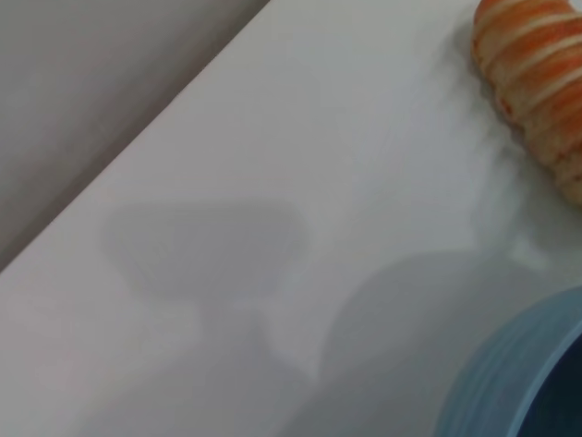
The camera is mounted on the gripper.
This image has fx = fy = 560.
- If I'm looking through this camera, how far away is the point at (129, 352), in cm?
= 28.3
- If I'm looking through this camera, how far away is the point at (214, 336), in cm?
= 28.5
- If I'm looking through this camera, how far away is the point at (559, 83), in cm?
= 28.8
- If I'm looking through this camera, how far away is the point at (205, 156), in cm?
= 32.1
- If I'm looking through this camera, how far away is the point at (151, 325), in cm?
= 28.8
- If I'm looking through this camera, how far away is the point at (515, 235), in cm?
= 30.1
